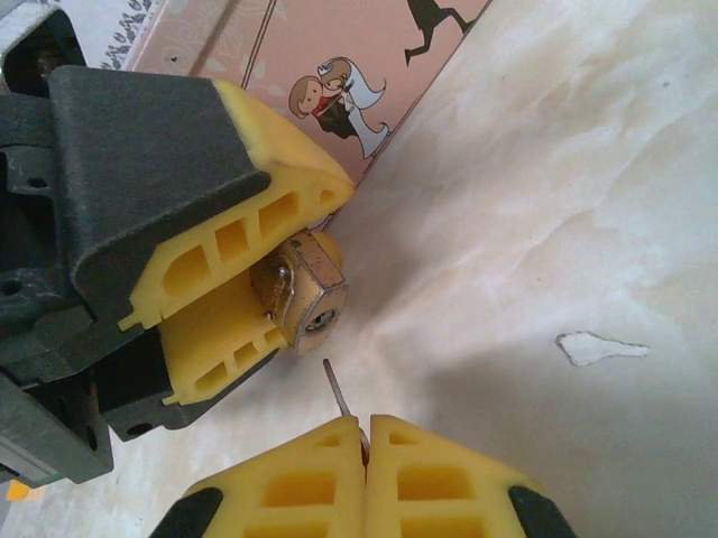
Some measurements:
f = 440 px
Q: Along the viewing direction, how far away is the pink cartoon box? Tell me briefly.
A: Roughly 14.9 centimetres from the viewpoint.
